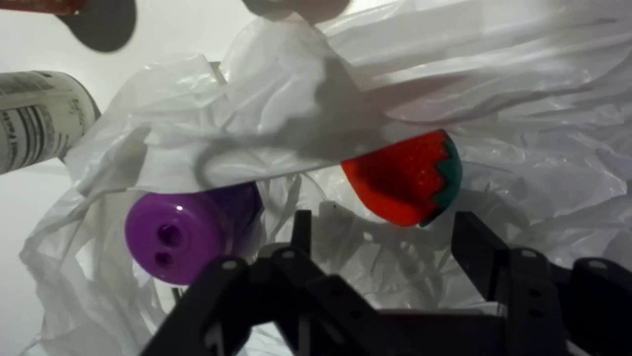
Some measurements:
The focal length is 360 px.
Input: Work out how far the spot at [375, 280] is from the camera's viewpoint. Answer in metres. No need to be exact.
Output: approximately 0.20 m
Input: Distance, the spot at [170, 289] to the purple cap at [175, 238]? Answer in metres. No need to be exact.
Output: approximately 0.04 m
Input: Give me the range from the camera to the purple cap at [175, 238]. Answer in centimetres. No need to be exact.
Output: approximately 16 cm
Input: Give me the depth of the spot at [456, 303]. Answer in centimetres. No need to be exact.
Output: approximately 20 cm
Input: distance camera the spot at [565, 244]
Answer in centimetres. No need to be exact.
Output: approximately 17 cm
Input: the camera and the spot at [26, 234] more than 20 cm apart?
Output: yes
